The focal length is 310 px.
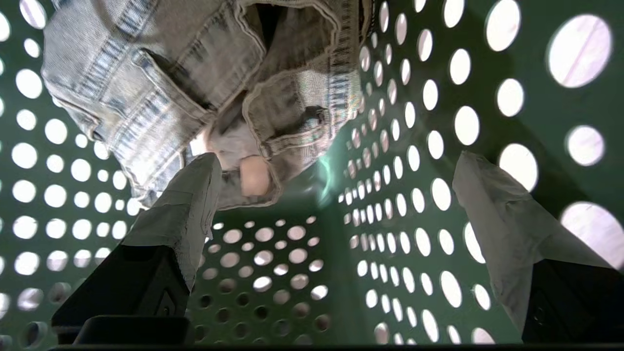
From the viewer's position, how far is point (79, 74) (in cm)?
20.0

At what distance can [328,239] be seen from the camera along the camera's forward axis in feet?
1.269

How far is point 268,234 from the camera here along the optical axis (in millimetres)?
395

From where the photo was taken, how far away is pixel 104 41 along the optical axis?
194 millimetres

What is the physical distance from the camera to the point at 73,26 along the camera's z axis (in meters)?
0.190

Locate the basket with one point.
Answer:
(404,205)

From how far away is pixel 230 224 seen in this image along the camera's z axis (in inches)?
15.59

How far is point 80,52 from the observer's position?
0.195 metres

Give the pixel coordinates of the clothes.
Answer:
(194,73)
